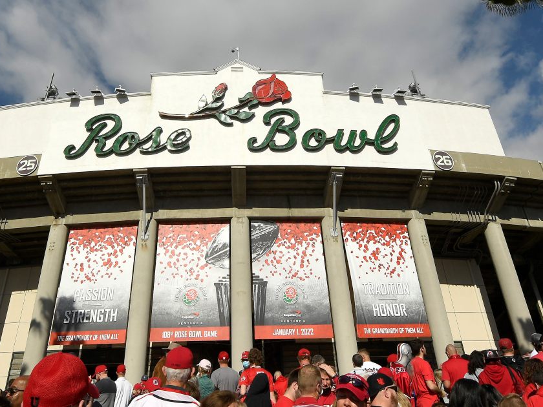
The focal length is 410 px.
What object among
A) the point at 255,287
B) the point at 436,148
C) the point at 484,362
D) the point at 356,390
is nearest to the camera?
the point at 356,390

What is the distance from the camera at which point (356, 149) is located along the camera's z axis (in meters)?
20.3

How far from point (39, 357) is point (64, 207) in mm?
6964

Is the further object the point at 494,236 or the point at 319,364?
the point at 494,236

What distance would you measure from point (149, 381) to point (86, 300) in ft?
44.5

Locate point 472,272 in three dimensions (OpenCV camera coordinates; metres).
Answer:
(11.85, 4.06, 24.74)

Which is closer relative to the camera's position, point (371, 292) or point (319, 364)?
point (319, 364)

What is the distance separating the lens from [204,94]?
69.8 feet

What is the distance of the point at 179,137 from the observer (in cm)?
1990

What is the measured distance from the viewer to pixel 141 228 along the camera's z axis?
1930 centimetres

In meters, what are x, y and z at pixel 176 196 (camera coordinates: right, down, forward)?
(-4.77, -0.34, 20.42)

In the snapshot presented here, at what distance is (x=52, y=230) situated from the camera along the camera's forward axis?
19686 mm

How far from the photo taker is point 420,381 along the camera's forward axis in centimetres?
758

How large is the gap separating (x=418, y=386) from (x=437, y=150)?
53.8 ft

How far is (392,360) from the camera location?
8.85 metres

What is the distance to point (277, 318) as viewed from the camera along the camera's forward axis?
18.0 metres

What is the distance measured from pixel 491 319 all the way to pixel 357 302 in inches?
392

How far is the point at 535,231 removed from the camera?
914 inches

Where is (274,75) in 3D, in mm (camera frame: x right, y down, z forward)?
(143, -6818, 21873)

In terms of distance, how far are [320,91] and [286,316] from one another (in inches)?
459

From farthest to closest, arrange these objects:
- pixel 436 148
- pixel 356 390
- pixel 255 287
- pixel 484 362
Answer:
pixel 436 148 → pixel 255 287 → pixel 484 362 → pixel 356 390

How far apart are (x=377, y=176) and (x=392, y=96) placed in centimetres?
521

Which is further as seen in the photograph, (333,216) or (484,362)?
(333,216)
